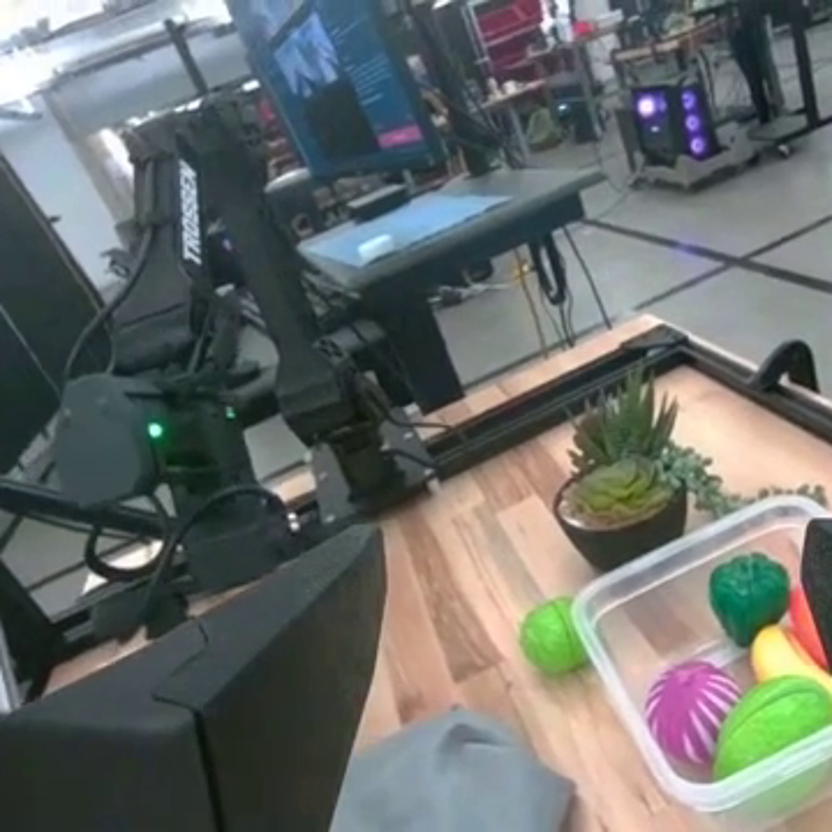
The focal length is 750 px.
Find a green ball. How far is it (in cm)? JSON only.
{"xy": [551, 643], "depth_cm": 49.2}
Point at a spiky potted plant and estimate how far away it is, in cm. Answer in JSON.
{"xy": [618, 504], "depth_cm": 53.0}
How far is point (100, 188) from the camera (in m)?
4.629
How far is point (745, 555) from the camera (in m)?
0.477
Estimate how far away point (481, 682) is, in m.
0.525
